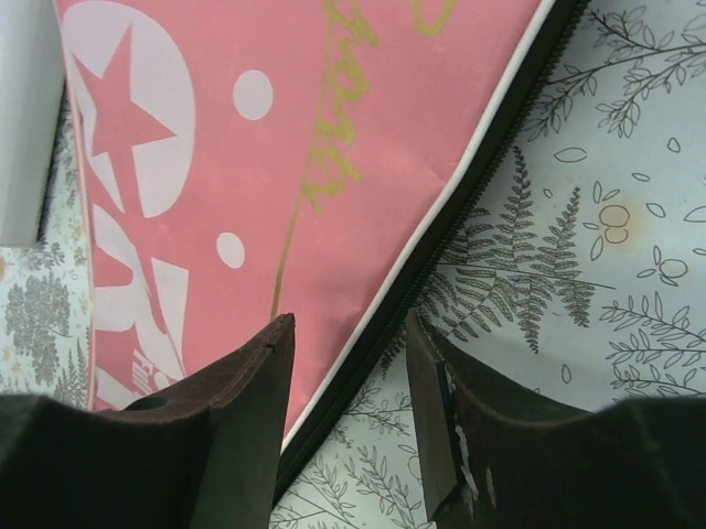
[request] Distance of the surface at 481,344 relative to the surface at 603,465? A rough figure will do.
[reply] 137 mm
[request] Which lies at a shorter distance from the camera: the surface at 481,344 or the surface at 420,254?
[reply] the surface at 420,254
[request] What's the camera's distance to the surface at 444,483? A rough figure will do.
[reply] 88 mm
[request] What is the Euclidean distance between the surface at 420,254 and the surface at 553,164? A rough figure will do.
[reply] 63 mm
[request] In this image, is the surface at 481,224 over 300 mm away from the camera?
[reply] no
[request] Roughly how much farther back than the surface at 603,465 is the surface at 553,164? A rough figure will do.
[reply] 121 mm
